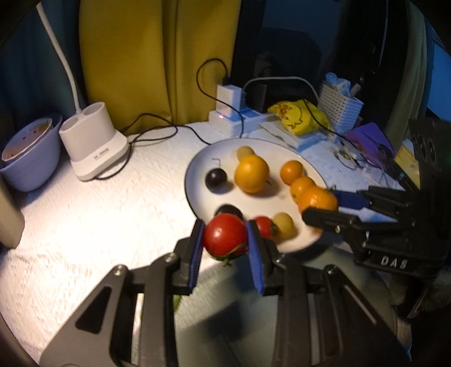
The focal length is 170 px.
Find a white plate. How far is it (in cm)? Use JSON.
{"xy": [270, 201], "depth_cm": 20.2}
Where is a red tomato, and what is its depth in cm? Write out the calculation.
Location: (224, 232)
Endpoints: (221, 213), (227, 255)
Apparent size = sqrt((227 - 221)^2 + (255 - 213)^2) = 42 px
Actual size: about 2.7 cm
Distance from the camera = focal length * actual size / apparent size = 170 * 2.7 / 42 = 10.9 cm
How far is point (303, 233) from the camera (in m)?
0.167
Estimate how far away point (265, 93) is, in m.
0.306
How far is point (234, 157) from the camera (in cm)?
24.0
